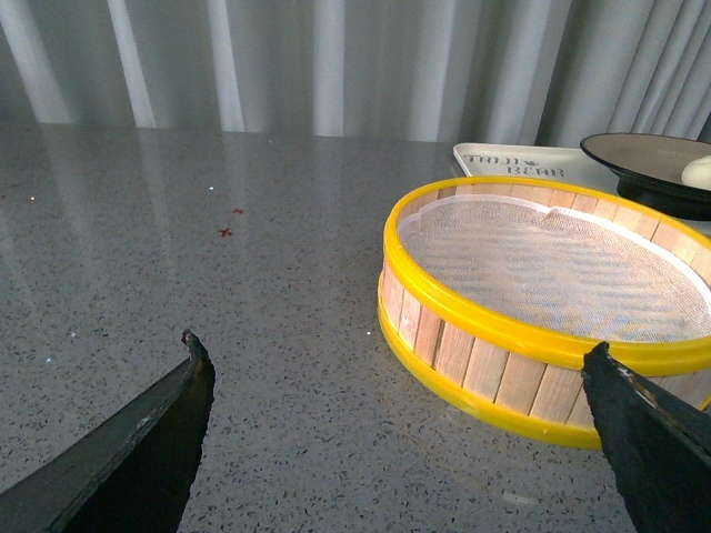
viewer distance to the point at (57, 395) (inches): 9.4
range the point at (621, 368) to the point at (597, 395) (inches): 0.3
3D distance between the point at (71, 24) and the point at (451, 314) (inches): 28.6
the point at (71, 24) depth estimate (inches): 25.1
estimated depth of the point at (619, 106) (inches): 26.3
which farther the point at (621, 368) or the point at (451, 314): point at (451, 314)
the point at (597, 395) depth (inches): 3.7
